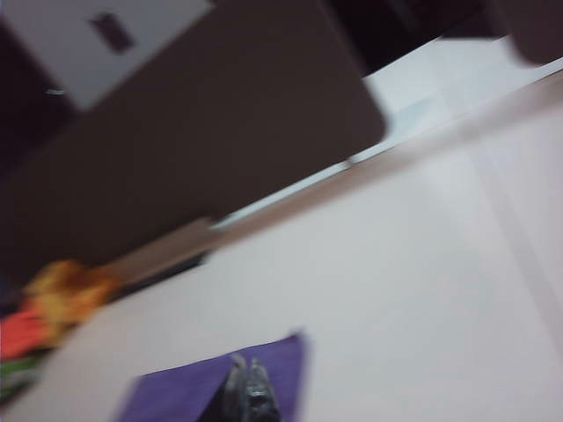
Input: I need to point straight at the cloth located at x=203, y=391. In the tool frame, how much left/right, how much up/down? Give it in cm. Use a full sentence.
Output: The gripper should go 8.6 cm to the left and 31.8 cm down.
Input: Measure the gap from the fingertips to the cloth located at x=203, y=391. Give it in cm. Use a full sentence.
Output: Distance from the claw tips to the cloth located at x=203, y=391 is estimated at 38.9 cm.
